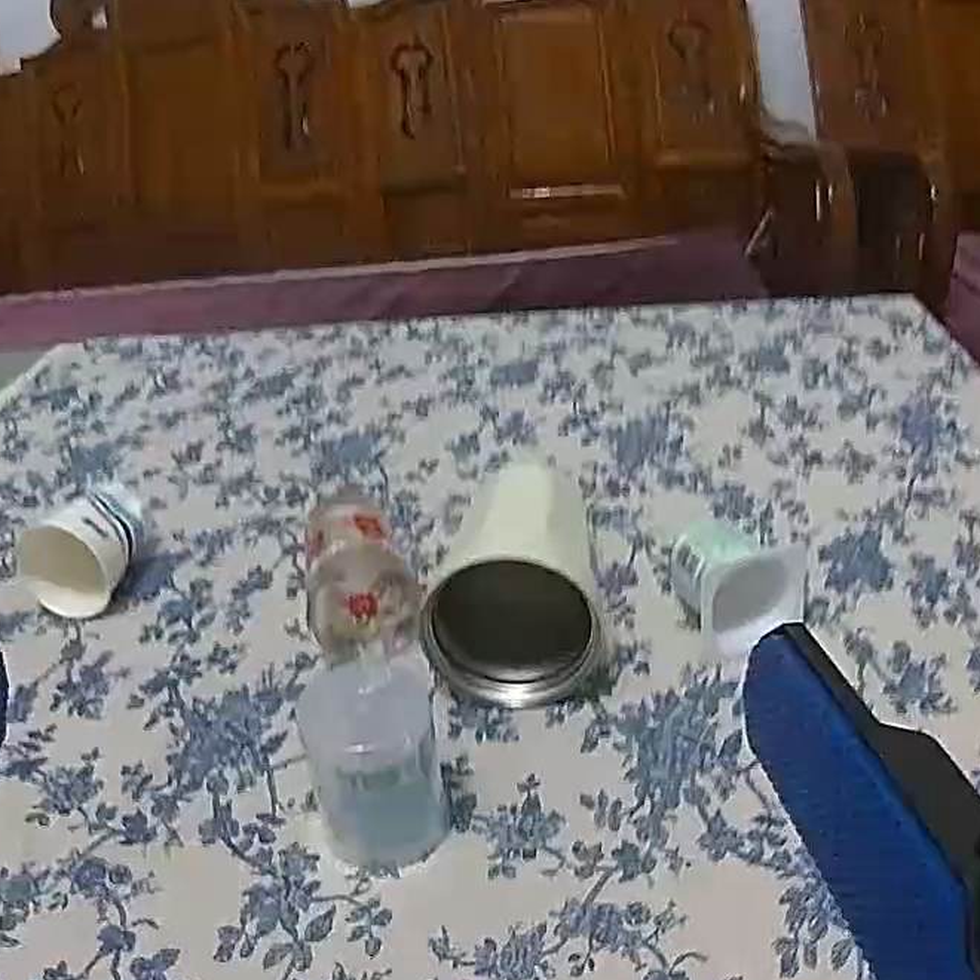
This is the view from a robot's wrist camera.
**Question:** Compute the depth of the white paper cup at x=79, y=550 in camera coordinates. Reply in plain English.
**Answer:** The camera is 55.1 cm from the white paper cup at x=79, y=550.

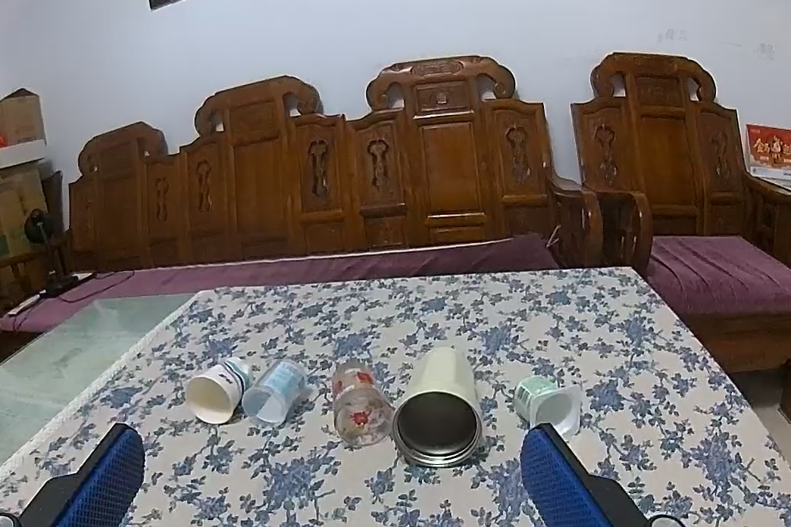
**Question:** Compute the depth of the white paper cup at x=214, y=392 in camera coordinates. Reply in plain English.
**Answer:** The camera is 57.3 cm from the white paper cup at x=214, y=392.

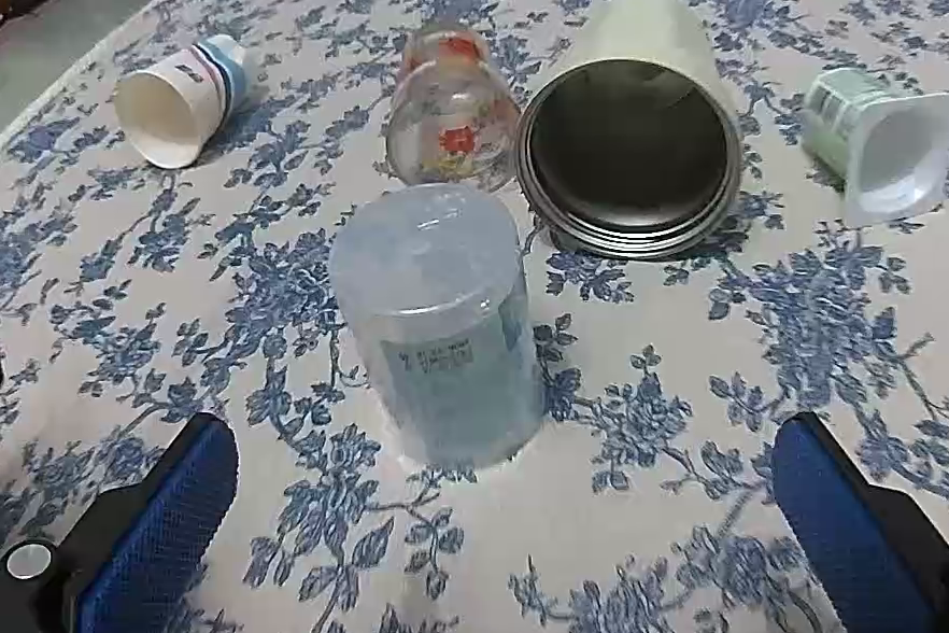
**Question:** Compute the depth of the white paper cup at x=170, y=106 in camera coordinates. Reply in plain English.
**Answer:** The camera is 36.8 cm from the white paper cup at x=170, y=106.

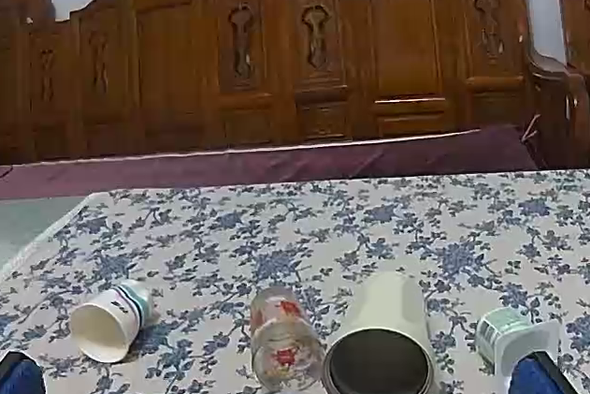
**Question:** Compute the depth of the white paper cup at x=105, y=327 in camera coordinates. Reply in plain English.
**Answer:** The camera is 56.7 cm from the white paper cup at x=105, y=327.

